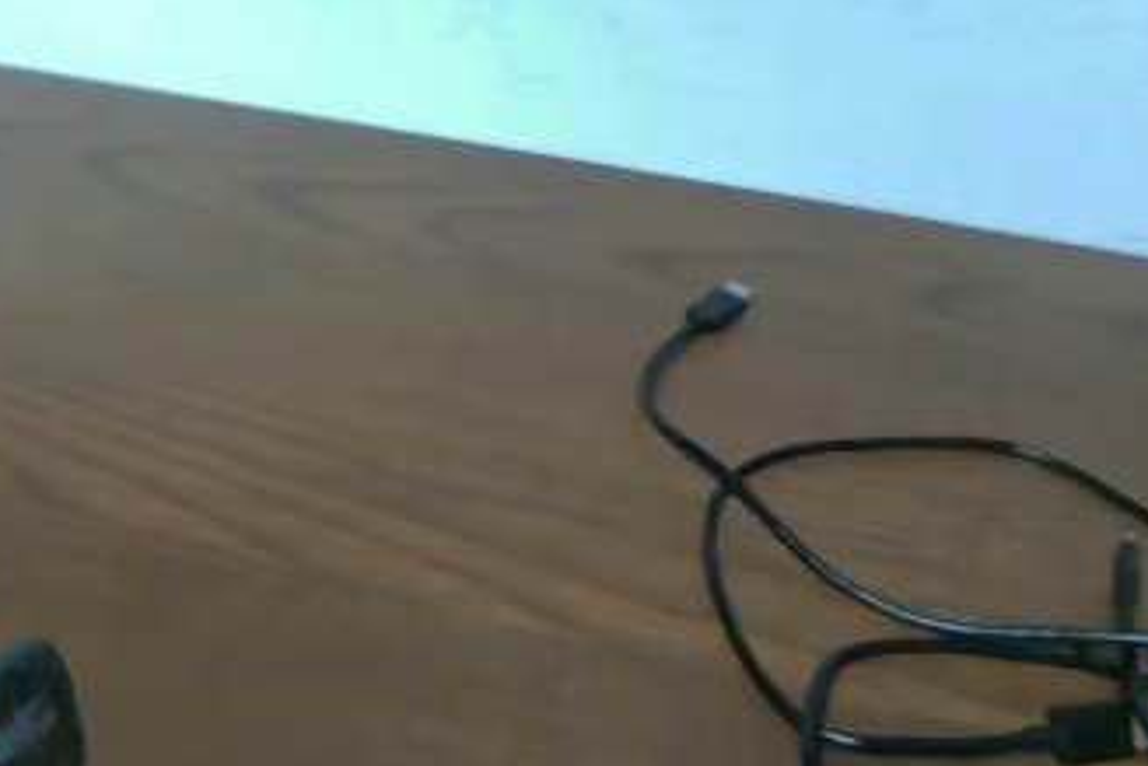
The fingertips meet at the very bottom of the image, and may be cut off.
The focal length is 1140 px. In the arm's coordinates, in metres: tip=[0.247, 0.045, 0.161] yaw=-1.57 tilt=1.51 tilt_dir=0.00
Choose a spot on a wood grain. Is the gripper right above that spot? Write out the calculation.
Wood grain: pixel (106, 369)
Spot straight below the gripper: below the image
Offset right in the image ≈ -0.191 m
Offset up in the image ≈ 0.308 m
Image right, in the arm's axes = (cos(yaw), sin(yaw)) = (cos(-1.57), sin(-1.57)) = (0.001, -1.000)
Image up, in the arm's axes = (-sin(yaw), cos(yaw)) = (1.000, 0.001)
Move = offset right × image right + offset up × image up = -0.191 × (0.001, -1.000) + 0.308 × (1.000, 0.001) = (0.308, 0.191) m
New position = tip + move = (0.247, 0.045) + (0.308, 0.191) = (0.555, 0.236) m
Length of the move = √(0.308² + 0.191²) = 0.362 m
Lined up (within 0.02 m)? 0.362 ≥ 0.02, so no
